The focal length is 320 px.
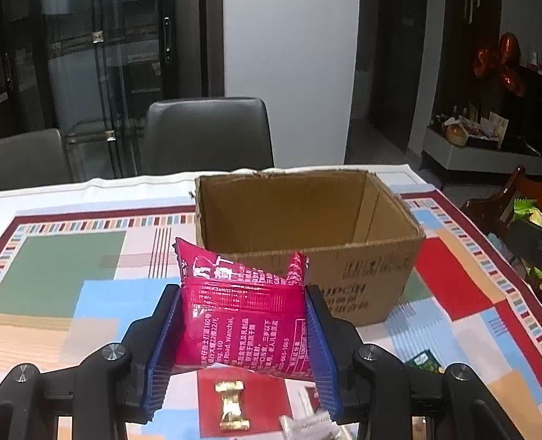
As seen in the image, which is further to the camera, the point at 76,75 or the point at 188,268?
the point at 76,75

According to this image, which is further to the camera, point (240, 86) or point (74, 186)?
point (240, 86)

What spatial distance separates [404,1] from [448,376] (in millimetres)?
3372

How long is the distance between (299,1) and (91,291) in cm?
128.9

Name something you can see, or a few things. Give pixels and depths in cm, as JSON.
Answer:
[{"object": "white packet", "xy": [310, 426], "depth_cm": 25.4}, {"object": "patterned tablecloth", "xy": [49, 274], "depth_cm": 41.4}, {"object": "gold candy", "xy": [232, 398], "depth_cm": 29.2}, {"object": "open cardboard box", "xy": [369, 269], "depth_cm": 30.9}, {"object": "pink snack packet", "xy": [245, 321], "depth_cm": 9.7}]

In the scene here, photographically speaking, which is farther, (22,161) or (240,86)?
(240,86)

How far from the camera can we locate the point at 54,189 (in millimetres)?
636

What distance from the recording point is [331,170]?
1.336 ft

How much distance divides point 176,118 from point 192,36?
0.60m

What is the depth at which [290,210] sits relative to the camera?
427mm

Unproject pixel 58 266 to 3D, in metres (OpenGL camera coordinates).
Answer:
(-0.346, -0.080, -0.431)

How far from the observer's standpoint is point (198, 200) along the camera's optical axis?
33.3 cm

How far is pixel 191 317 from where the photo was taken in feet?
0.31

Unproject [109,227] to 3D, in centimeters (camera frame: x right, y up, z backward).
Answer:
(-29.4, -1.6, -52.7)

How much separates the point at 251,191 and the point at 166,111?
619mm

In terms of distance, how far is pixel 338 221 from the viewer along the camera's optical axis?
0.46m

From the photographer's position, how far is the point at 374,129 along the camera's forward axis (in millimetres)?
3322

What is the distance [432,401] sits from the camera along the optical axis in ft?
0.21
